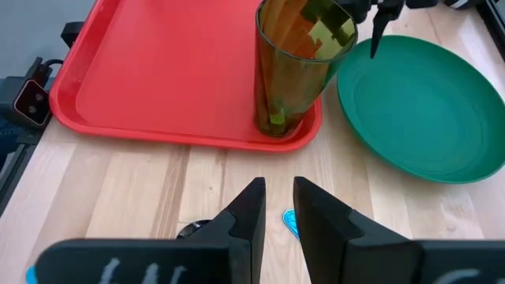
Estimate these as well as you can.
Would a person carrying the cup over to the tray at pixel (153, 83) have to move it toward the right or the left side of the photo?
left
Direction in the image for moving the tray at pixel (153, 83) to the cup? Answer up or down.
up
